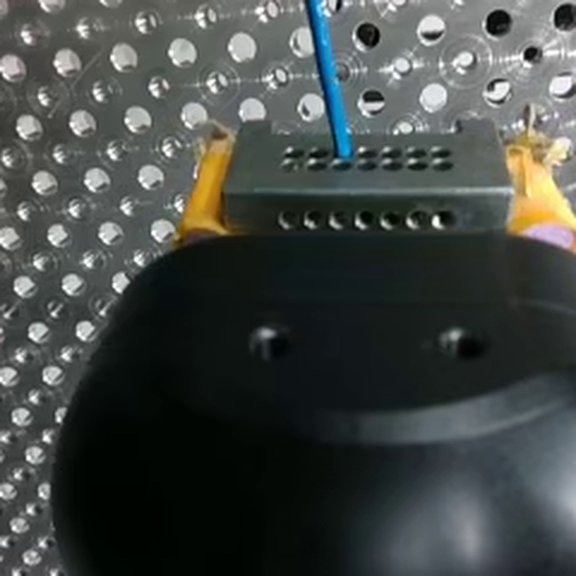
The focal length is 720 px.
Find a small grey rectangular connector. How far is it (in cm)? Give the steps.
Pixel: (421, 181)
Edge pixels: (229, 177), (507, 174)
Size in pixels = √((507 - 229)² + (177 - 174)²) = 278 px
Actual size ≈ 4.6 cm
Depth = focal length · actual size / size in pixels = 720 · 4.6 / 278 = 11.9 cm
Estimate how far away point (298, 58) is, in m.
0.233
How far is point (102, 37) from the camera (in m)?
0.238
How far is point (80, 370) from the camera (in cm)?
29.8
